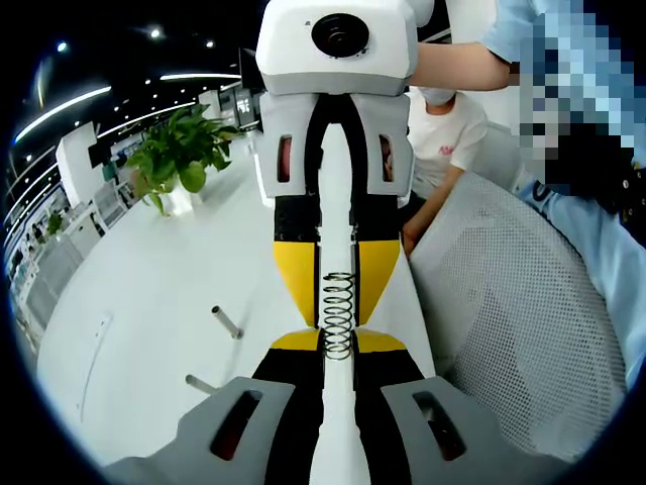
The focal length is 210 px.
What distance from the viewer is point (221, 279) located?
31.5 centimetres

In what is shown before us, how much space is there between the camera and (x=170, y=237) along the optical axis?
440 millimetres

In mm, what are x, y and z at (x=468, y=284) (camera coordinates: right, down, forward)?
(154, 54, 203)

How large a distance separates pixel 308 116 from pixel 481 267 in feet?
0.720

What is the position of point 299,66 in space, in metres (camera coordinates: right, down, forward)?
(-0.015, -0.077, 0.073)

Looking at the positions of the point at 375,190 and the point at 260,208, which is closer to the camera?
the point at 375,190

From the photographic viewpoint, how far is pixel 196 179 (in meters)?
0.467

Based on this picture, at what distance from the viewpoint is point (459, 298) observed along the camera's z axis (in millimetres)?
211

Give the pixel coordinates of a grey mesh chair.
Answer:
[525, 304]

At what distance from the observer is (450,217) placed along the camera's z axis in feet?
0.806

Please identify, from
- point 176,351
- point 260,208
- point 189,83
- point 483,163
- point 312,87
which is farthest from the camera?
point 189,83

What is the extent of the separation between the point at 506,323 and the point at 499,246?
8.2cm

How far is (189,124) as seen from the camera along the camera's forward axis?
1.344ft

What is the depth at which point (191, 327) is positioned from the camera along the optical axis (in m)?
0.240

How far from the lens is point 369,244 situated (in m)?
0.102

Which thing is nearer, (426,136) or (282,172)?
(282,172)

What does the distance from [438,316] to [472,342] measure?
0.199 feet

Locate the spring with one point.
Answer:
(340, 314)

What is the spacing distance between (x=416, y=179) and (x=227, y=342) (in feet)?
2.966
